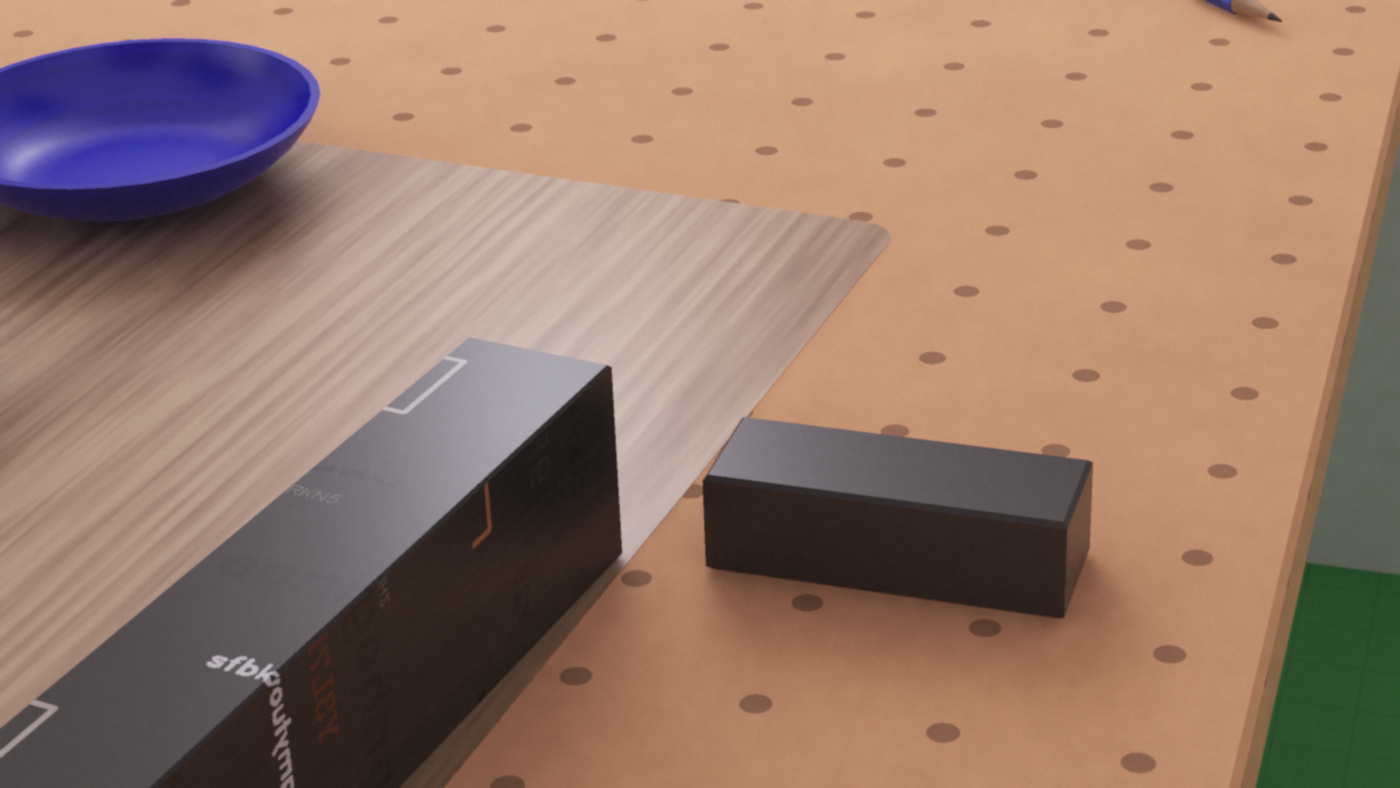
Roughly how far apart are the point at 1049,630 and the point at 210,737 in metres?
0.200

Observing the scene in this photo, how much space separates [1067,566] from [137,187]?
31.5 cm

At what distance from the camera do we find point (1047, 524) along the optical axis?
58.6 centimetres

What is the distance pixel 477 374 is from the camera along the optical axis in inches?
23.64

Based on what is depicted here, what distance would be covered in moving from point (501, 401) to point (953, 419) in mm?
141

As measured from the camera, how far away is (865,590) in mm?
610

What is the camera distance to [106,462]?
2.214 ft

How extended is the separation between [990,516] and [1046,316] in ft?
0.491

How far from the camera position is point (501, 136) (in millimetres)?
852

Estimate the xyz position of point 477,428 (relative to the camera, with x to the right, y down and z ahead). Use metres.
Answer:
(-0.048, 0.007, 0.578)

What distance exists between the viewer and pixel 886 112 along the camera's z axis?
0.859 metres

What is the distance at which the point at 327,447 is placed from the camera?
2.223 ft

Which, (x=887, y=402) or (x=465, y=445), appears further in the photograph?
(x=887, y=402)

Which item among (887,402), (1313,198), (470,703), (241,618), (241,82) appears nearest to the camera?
(241,618)

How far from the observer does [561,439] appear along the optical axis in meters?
0.587

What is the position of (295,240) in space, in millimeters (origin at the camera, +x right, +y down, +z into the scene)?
(-119, -45, 788)

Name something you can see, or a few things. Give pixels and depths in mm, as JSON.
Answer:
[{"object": "bowl", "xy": [145, 125], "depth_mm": 857}]

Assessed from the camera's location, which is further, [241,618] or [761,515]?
[761,515]
